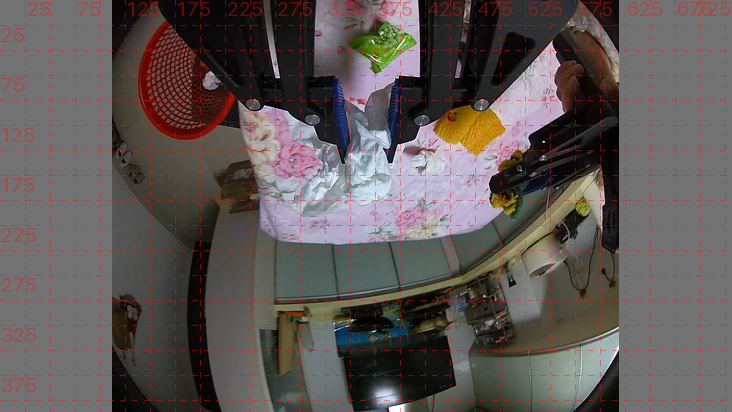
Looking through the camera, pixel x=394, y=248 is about one hundred twenty-one centimetres away.
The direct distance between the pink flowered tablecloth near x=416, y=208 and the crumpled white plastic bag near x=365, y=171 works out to thirty-five centimetres.
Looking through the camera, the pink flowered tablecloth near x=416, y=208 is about forty-three centimetres away.
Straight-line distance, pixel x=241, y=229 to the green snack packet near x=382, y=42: one hundred nine centimetres.
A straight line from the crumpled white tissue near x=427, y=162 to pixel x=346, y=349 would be one hundred fifty-eight centimetres long.
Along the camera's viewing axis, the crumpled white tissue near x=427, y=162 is twenty-nine centimetres out.
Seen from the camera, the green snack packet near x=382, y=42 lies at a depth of fourteen centimetres.
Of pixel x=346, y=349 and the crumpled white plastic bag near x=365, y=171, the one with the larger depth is pixel x=346, y=349.
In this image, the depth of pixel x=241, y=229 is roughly ninety-one centimetres.
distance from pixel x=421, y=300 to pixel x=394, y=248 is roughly forty-three centimetres
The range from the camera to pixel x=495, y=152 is thirty-two centimetres.
